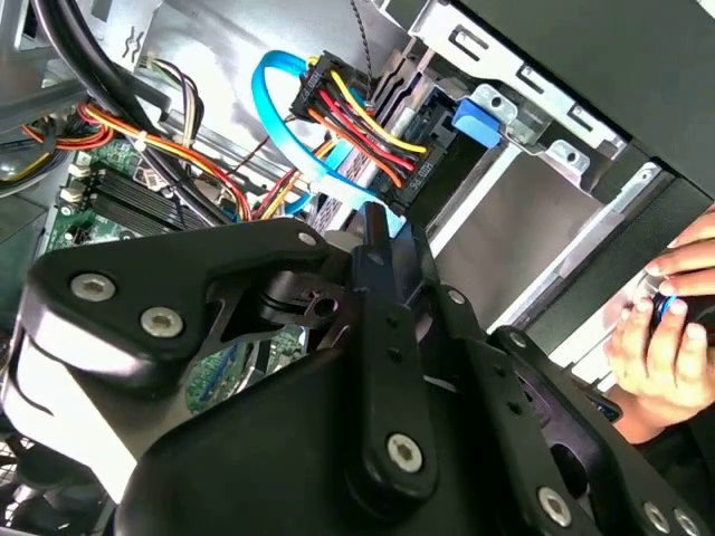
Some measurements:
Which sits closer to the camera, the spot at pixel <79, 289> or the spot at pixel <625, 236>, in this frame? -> spot at pixel <79, 289>
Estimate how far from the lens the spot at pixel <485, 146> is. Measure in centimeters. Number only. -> 16.3
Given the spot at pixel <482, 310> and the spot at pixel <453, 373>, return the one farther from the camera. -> spot at pixel <482, 310>
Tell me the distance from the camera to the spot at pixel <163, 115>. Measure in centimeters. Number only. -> 29.4
